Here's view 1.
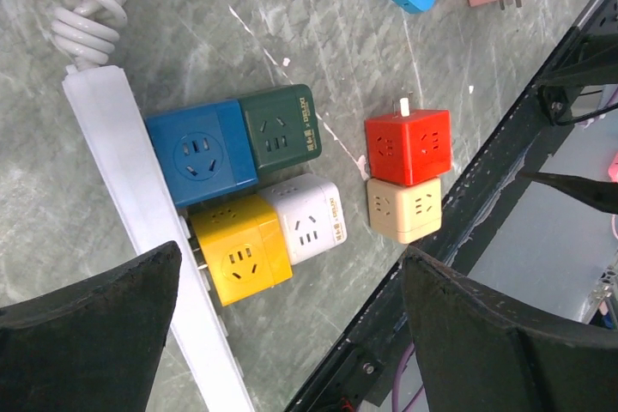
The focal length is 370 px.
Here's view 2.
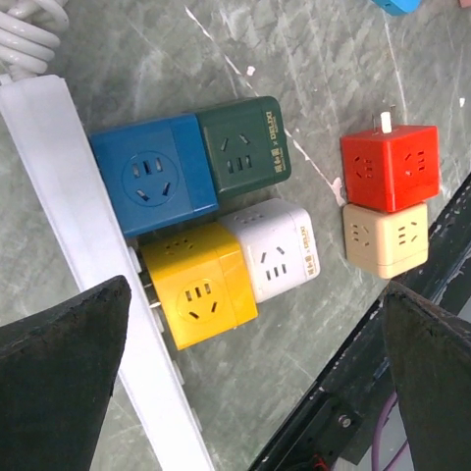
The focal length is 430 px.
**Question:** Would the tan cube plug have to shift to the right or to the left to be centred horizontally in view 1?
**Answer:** left

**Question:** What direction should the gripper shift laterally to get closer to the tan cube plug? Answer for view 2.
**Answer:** right

